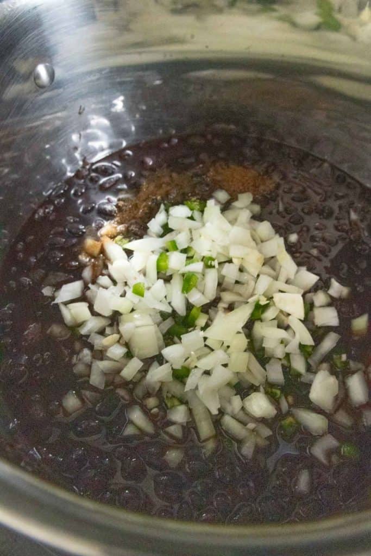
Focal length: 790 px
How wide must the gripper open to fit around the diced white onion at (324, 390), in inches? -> 0.5 inches
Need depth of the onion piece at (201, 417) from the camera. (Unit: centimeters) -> 38.1 centimeters
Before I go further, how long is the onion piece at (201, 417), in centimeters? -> 2.5 centimeters
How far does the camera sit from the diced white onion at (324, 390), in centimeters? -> 38.8 centimeters
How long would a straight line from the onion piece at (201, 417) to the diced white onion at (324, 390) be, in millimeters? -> 62 millimeters
